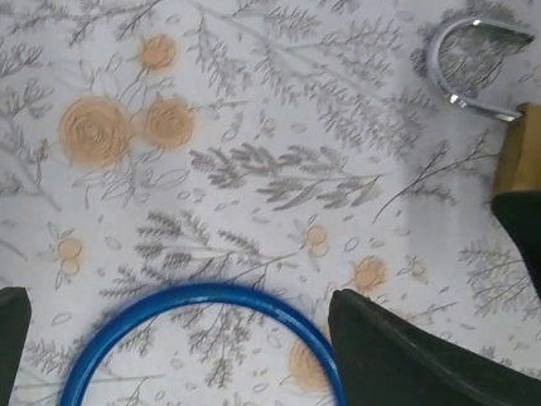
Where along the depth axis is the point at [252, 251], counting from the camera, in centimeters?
approximately 30.8 cm
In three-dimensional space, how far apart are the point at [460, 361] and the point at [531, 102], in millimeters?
approximately 272 mm
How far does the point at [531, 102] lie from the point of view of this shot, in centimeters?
approximately 33.2 cm
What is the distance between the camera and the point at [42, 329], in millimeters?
approximately 282 mm
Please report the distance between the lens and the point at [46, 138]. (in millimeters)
approximately 284 mm
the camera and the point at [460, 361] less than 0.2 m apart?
yes
